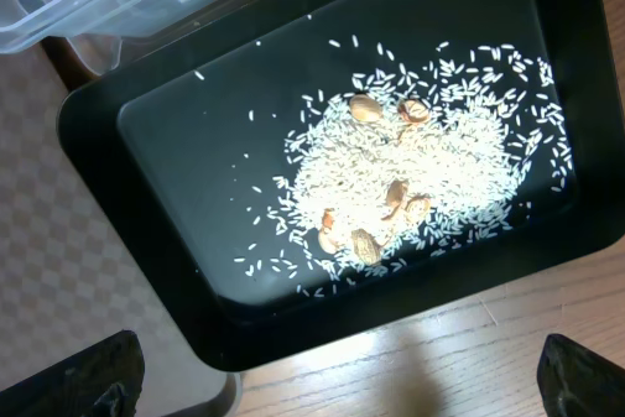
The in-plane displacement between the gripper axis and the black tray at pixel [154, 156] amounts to 11 centimeters left and 0 centimeters up.
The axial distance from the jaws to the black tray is 17 centimeters.
